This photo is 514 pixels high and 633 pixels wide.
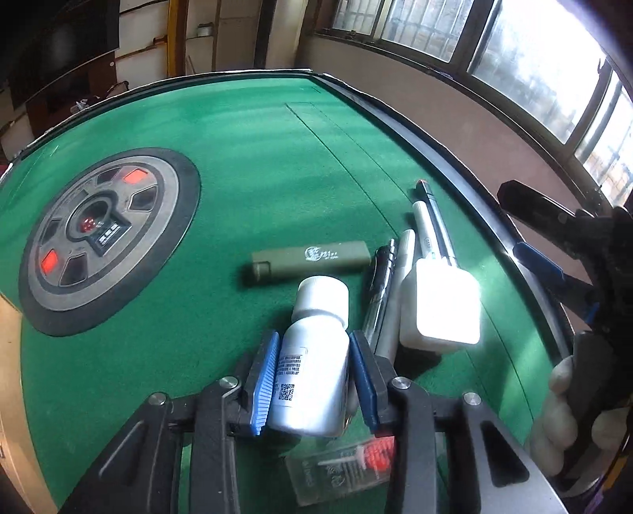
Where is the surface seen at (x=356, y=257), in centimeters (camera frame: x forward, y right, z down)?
(16.4, 3.0, -1.1)

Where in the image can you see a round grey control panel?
(103, 241)

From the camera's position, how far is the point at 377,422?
0.210 ft

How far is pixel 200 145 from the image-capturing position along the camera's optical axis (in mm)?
229

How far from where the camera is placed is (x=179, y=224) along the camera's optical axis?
0.166 meters

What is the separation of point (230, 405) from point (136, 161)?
0.902 ft

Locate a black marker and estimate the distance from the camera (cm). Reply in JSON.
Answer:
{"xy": [433, 213], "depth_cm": 21.3}

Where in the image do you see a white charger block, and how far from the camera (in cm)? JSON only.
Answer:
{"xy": [439, 308], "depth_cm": 12.6}

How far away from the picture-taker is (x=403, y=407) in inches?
2.57

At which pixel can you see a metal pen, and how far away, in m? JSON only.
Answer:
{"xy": [379, 292], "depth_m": 0.152}

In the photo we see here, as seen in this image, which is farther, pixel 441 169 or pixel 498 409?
pixel 441 169

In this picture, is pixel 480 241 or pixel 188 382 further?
pixel 480 241

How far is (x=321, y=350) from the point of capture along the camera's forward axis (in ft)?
0.316

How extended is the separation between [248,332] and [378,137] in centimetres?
32.3

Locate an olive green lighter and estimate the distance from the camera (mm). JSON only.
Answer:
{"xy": [313, 260], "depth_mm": 156}

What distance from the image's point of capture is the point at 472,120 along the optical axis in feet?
2.258

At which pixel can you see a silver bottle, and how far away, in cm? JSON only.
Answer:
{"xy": [311, 378], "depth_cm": 8.9}

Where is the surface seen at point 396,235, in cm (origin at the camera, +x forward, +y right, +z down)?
(19.8, 7.2, -3.2)

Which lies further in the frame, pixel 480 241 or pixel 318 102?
pixel 318 102

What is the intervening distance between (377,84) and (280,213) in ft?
4.456

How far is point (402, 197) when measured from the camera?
232 millimetres

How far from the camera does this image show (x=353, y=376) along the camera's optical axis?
0.096 metres

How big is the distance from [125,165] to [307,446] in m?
0.314
